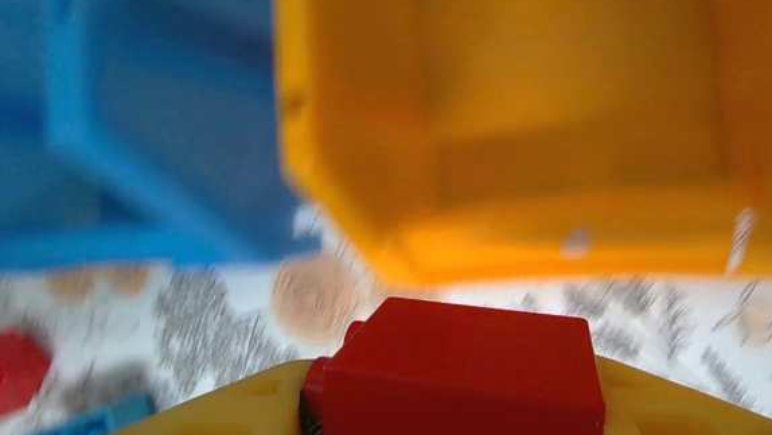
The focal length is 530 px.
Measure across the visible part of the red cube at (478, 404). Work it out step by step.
Actual size ~ 4.0 cm
Endpoints: (305, 404), (603, 404)
Apparent size = 603 - 305 = 298 px
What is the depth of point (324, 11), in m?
0.138
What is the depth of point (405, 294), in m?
0.205
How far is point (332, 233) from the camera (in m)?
0.216
